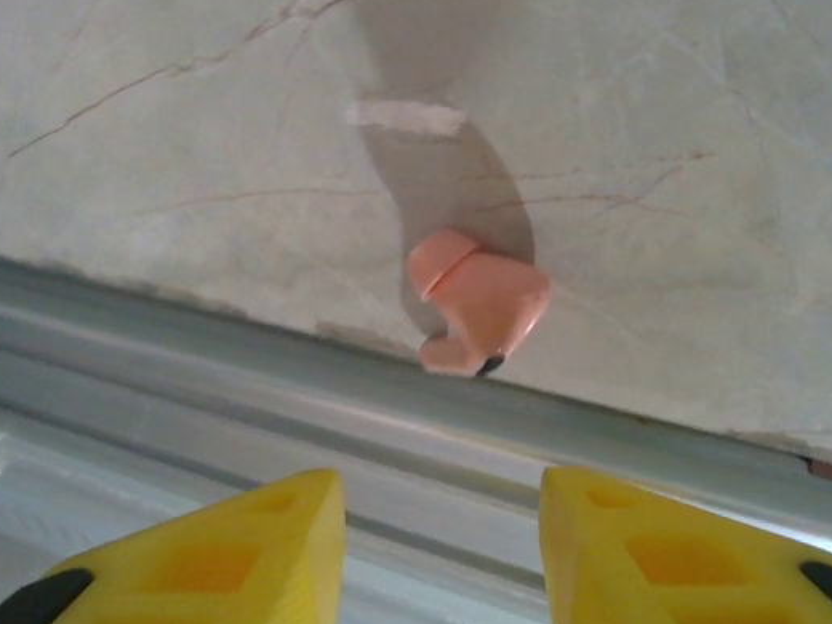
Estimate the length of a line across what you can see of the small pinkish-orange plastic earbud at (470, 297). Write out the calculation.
True span ≈ 2.1 cm
Edges: (436, 372), (490, 253)
Apparent span = sqrt((490 - 436)^2 + (372 - 253)^2) = 131 px
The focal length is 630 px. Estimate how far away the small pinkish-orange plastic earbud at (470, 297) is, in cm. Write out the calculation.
Distance = focal length * true span / apparent span = 630 * 2.1 / 131 = 10.1 cm
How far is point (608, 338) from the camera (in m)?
0.103
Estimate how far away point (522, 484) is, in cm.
12.7
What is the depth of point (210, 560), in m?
0.070
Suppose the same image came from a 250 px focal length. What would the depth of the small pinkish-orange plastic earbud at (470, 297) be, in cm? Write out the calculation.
Distance = focal length * true span / apparent span = 250 * 2.1 / 131 = 4.0 cm
